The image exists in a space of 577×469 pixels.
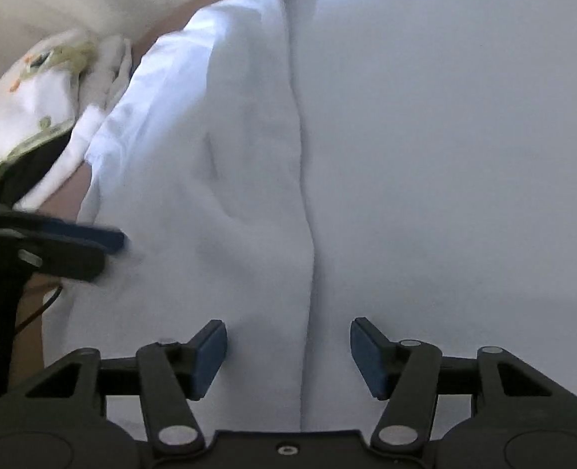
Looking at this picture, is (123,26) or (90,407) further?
(123,26)

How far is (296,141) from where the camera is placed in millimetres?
206

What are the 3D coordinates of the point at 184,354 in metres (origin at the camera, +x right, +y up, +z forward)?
(-0.030, -0.035, 0.102)

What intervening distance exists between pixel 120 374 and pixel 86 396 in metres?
0.022

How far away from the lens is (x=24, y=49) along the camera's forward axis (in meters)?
0.708

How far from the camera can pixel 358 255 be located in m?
0.163

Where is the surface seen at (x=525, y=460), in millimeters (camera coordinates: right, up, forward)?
(38, -35, 41)

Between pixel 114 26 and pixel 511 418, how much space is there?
37.89 inches

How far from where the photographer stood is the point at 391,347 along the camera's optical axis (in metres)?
0.100

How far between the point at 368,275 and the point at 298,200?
5.5 cm

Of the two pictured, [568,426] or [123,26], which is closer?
[568,426]

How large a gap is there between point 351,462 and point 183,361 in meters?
0.064

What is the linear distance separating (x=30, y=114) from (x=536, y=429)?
51.8 centimetres

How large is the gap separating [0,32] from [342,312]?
1095 mm

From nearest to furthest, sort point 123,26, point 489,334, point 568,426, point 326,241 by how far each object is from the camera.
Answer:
point 568,426
point 489,334
point 326,241
point 123,26

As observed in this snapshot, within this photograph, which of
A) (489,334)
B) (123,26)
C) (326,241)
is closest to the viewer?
(489,334)

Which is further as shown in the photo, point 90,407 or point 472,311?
point 472,311

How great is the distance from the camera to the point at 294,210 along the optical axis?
185 millimetres

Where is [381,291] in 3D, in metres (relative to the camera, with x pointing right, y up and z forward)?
(0.039, -0.024, 0.152)

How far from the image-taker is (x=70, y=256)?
160 mm

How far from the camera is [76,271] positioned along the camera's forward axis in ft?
0.539

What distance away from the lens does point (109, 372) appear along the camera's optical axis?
0.083 metres

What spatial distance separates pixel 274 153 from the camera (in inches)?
8.13
